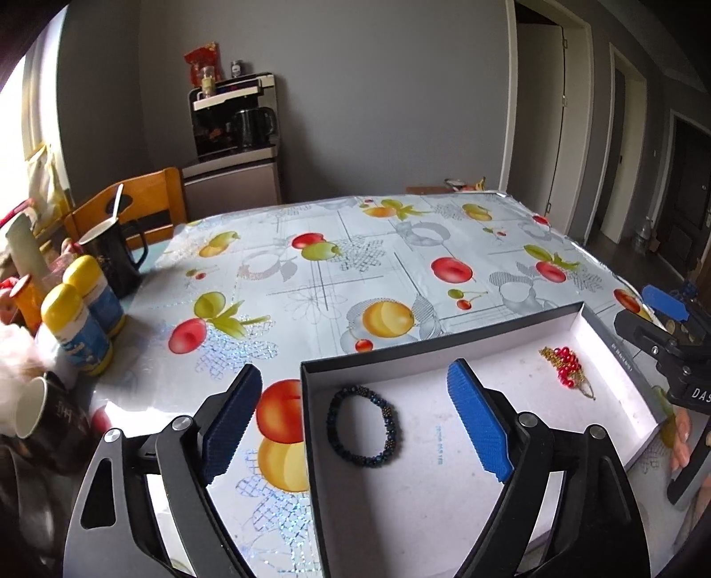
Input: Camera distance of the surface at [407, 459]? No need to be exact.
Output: 162 millimetres
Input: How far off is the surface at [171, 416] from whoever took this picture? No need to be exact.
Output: 185 millimetres
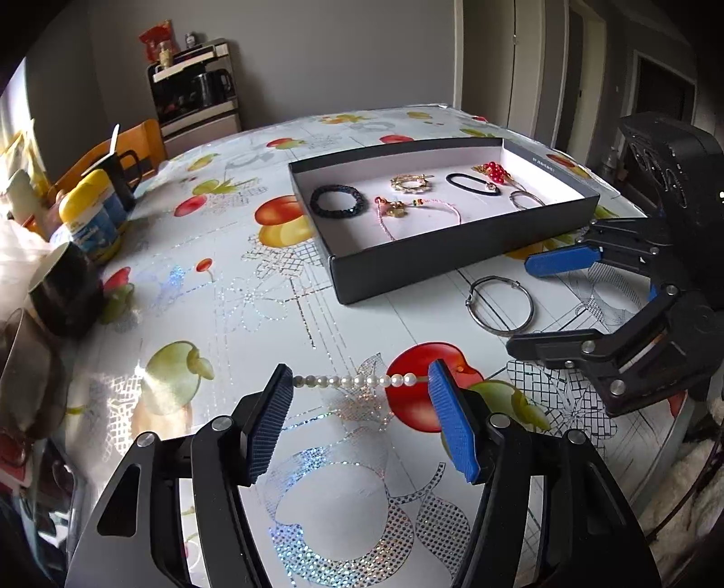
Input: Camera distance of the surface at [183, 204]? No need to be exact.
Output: 314 millimetres
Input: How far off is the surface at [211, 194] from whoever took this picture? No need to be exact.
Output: 319 millimetres
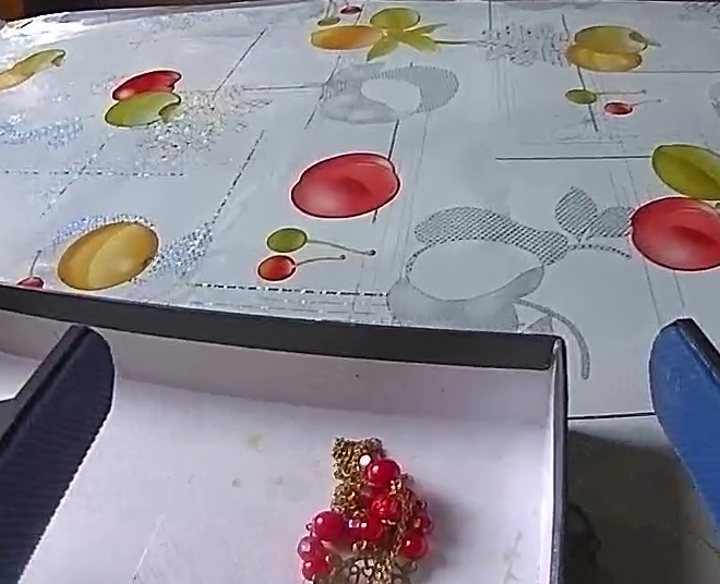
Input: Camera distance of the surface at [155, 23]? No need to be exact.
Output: 560 millimetres
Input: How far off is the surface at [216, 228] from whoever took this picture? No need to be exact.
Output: 319 millimetres
